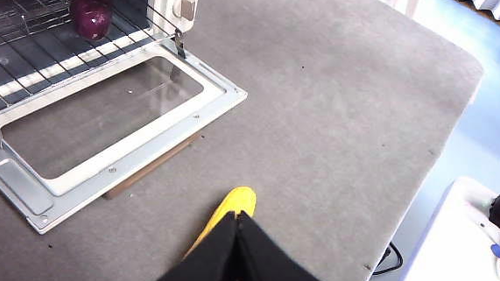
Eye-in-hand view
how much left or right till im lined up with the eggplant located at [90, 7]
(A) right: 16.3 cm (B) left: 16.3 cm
B
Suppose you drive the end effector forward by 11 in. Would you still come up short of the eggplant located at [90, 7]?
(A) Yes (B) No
A
